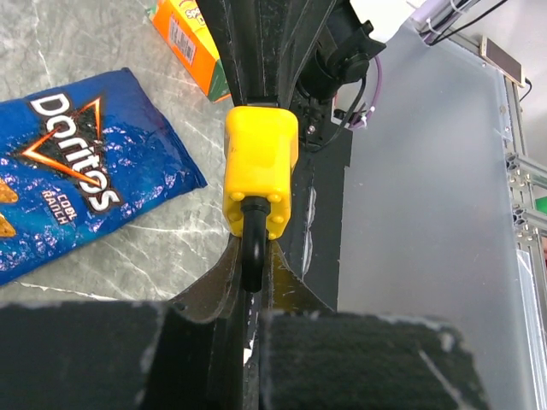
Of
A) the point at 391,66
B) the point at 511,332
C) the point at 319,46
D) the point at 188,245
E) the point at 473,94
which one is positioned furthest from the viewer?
the point at 473,94

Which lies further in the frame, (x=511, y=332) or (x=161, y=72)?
(x=511, y=332)

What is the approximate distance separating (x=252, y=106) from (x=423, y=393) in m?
0.112

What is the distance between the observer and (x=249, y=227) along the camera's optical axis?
113mm

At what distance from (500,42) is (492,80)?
13.7cm

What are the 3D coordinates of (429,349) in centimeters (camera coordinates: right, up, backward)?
(1.6, -1.4, -3.3)

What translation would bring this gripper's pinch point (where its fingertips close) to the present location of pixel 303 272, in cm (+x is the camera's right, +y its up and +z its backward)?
(4.6, -6.7, -28.0)

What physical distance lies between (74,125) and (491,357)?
0.654 meters

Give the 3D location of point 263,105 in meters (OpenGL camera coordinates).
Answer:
(-0.003, 0.038, -0.126)

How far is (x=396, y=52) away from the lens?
0.643 metres

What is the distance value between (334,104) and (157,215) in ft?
1.075

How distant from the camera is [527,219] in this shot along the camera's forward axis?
0.629 metres

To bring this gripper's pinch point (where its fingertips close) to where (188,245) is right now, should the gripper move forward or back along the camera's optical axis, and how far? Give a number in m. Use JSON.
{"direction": "forward", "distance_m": 0.238}

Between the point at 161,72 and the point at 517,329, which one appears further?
the point at 517,329

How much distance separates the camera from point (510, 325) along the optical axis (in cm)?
55.3

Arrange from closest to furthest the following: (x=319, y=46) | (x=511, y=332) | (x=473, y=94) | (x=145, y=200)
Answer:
(x=145, y=200) < (x=319, y=46) < (x=511, y=332) < (x=473, y=94)

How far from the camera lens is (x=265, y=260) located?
4.45 inches

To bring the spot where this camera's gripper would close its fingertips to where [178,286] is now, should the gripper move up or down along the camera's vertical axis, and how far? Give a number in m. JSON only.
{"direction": "down", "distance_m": 0.070}

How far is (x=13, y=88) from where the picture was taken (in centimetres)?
36.2

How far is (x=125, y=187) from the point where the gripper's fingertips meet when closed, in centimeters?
25.1

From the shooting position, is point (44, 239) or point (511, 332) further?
point (511, 332)

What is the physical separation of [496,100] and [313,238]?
604mm

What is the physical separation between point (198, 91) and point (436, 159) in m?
0.428

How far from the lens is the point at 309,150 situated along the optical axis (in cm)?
48.9

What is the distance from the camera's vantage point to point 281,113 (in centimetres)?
12.1

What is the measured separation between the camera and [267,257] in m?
0.117

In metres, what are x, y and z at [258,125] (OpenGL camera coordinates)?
(-0.005, 0.029, -0.118)
